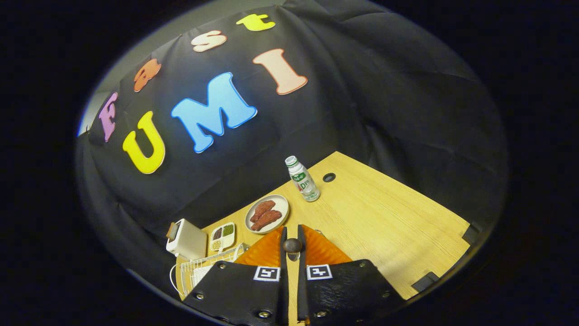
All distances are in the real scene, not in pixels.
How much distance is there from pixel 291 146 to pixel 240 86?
40.8cm

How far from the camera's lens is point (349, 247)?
29.3cm

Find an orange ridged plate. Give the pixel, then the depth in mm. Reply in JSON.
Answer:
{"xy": [323, 251], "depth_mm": 93}

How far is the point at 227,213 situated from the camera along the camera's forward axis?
2.325 ft

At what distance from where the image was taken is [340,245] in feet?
1.025

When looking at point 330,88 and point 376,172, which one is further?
point 330,88

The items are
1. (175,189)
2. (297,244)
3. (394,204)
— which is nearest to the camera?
(297,244)

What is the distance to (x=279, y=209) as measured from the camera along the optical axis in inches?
20.97

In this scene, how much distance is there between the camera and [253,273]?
62mm

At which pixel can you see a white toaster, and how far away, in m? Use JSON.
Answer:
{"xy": [185, 239], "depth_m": 0.422}

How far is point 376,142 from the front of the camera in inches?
27.32

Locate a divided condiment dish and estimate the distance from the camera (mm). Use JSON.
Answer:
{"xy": [223, 235], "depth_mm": 522}

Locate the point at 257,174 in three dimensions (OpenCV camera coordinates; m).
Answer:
(-0.177, 0.030, 0.699)

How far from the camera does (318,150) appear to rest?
0.753 meters

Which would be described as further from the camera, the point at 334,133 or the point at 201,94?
the point at 334,133

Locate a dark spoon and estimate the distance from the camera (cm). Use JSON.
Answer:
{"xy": [292, 245], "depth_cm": 9.8}

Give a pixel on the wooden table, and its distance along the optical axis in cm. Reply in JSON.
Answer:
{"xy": [389, 217], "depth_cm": 30.0}

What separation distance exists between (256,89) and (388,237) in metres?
0.763

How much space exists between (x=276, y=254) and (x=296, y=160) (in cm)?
36.0

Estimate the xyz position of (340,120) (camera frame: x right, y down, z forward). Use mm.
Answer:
(241, -291, 715)

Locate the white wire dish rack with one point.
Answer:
(204, 270)

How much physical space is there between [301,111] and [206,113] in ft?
1.447

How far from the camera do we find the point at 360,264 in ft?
0.214
